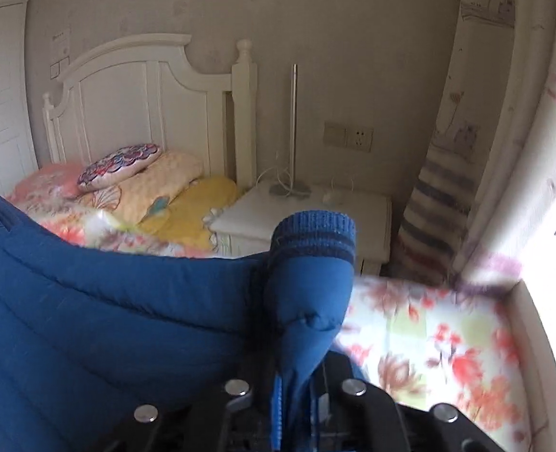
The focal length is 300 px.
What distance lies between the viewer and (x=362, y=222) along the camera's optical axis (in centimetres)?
84.8

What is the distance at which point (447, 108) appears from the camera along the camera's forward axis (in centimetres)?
59.3

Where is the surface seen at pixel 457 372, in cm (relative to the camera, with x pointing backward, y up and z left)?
(-26.6, -16.6, -20.8)

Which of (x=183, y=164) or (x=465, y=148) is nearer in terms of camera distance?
(x=465, y=148)

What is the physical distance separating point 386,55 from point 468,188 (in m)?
0.52

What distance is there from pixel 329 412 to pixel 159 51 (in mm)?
1299

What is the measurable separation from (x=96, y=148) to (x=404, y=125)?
1.44 m

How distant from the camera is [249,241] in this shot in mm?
821

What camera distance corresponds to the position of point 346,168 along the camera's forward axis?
3.344ft

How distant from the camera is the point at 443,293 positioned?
0.37 meters

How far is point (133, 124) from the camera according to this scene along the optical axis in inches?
46.51

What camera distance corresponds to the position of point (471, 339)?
0.989 ft

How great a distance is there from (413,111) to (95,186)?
111.2 centimetres

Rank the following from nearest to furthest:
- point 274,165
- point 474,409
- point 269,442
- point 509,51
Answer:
point 269,442 < point 474,409 < point 509,51 < point 274,165

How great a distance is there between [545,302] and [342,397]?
39.1 centimetres

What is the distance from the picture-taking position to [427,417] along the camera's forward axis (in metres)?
0.06

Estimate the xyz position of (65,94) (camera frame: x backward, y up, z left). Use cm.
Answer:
(-123.2, 77.2, 119.9)

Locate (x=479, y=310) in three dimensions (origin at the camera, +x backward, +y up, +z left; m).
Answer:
(-0.334, -0.113, -0.281)

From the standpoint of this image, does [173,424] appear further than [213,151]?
No

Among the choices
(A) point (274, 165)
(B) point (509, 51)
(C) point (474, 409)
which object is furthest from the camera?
(A) point (274, 165)

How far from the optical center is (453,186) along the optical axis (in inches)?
24.13

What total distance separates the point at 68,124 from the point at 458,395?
1.94m

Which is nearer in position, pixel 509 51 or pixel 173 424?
pixel 173 424
